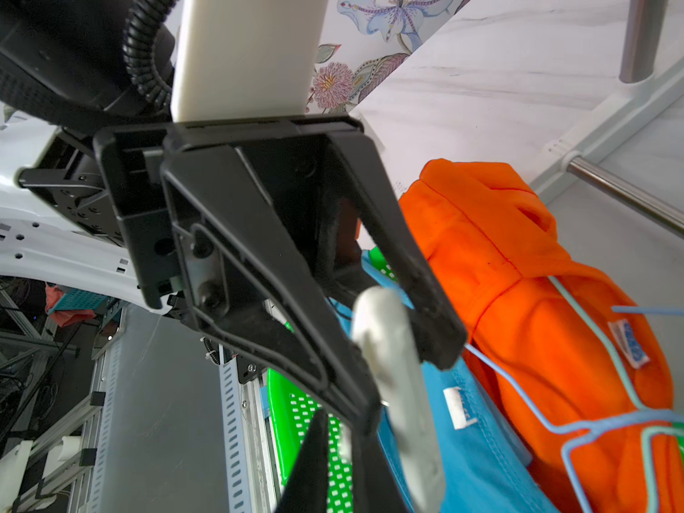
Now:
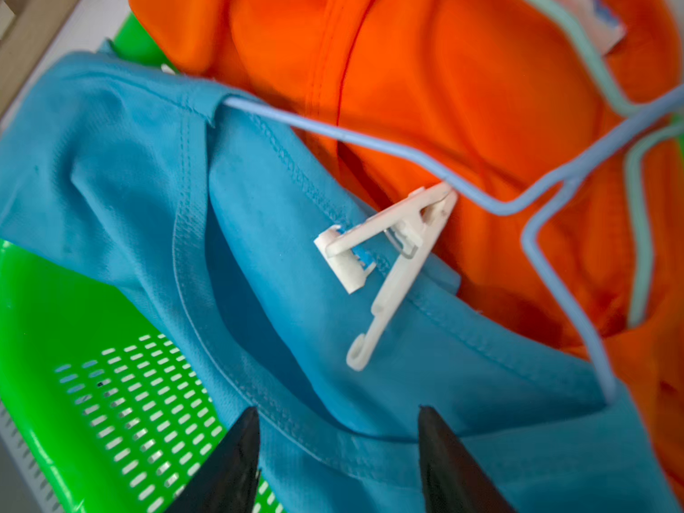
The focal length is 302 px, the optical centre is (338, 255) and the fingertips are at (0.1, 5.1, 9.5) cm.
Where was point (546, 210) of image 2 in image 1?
[577, 440]
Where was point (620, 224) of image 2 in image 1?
[639, 473]
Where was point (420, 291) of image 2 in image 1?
[503, 452]
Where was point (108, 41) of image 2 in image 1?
[367, 252]
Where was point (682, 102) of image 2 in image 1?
[674, 418]
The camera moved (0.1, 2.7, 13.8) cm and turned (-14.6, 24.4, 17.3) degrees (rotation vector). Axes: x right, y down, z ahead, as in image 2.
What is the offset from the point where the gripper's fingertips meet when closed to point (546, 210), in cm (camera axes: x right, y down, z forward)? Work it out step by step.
Match in image 1: (577, 440)
Lens distortion: small
With the camera's turn undone = (577, 440) rotated by (14.6, -24.4, -17.3) degrees = (425, 282)
Shift in x = 425 - 546 = -121 px
Pixels from centre = 425 - 338 = 87 px
Depth = (focal length * move right - pixels from centre * move ahead) / shift = (302 * 0.1 - 87 * 13.8) / (-121) = (30.2 - 1200.6) / (-121) = -1170.4 / (-121) = 9.7 cm
Right of the camera = (x - centre x) * depth / focal length = (546 - 338) * 9.7 / 302 = 6.7 cm
Down from the camera = (y - centre y) * depth / focal length = (210 - 255) * 9.7 / 302 = -1.4 cm
Offset = (right, down, depth) - fingertips = (6.7, -1.4, 9.7) - (0.1, 5.1, 9.5) = (6.6, -6.5, 0.2) cm
Would the fingertips close on that exact spot? no
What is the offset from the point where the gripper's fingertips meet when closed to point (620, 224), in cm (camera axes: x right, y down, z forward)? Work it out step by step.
Match in image 1: (639, 473)
Lens distortion: small
With the camera's turn undone = (639, 473) rotated by (14.6, -24.4, -17.3) degrees = (460, 286)
Shift in x = 460 - 620 = -160 px
Pixels from centre = 460 - 338 = 122 px
Depth = (focal length * move right - pixels from centre * move ahead) / shift = (302 * 0.1 - 122 * 13.8) / (-160) = (30.2 - 1683.6) / (-160) = -1653.4 / (-160) = 10.3 cm
Right of the camera = (x - centre x) * depth / focal length = (620 - 338) * 10.3 / 302 = 9.6 cm
Down from the camera = (y - centre y) * depth / focal length = (224 - 255) * 10.3 / 302 = -1.1 cm
Offset = (right, down, depth) - fingertips = (9.6, -1.1, 10.3) - (0.1, 5.1, 9.5) = (9.5, -6.2, 0.8) cm
Would the fingertips close on that exact spot? no
